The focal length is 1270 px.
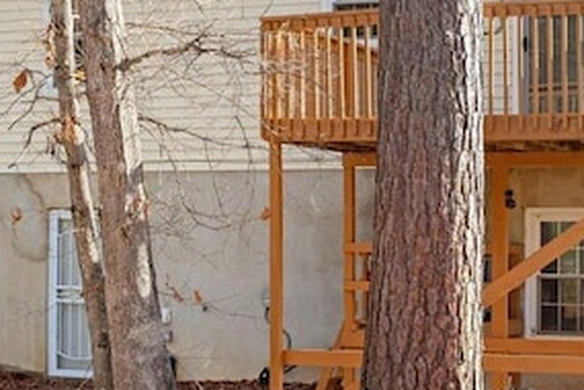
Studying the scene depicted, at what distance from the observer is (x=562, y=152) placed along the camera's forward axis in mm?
11362

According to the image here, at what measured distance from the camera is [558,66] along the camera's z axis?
37.9 ft

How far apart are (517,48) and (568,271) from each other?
7.46ft

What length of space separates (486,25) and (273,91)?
190 centimetres

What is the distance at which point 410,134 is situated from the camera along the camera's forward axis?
6.76m

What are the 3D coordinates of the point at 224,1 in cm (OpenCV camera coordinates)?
(-70, -201, 1312)

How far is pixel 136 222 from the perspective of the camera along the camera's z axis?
8.62 m

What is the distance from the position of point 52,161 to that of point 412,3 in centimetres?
813

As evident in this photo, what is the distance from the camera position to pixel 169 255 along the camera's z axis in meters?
13.7

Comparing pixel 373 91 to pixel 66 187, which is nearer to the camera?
pixel 373 91

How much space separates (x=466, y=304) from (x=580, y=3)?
3516 millimetres

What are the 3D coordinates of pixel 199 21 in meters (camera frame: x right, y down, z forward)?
(-0.97, -1.81, 13.28)

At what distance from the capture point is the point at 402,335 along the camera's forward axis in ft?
22.1

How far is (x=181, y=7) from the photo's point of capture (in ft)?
44.1

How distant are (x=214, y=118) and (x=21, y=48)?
2.41m

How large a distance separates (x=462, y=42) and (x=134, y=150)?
2.84 meters

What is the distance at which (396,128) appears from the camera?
6804 mm

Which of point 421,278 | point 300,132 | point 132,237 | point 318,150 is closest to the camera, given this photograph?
point 421,278

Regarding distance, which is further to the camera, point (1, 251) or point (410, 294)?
point (1, 251)

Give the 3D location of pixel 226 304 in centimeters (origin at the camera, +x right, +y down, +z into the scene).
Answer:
(-69, 115, 1352)

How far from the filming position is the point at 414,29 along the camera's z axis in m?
6.78

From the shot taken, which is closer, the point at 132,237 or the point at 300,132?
the point at 132,237

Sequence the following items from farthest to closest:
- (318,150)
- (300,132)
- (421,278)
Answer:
(318,150) > (300,132) > (421,278)
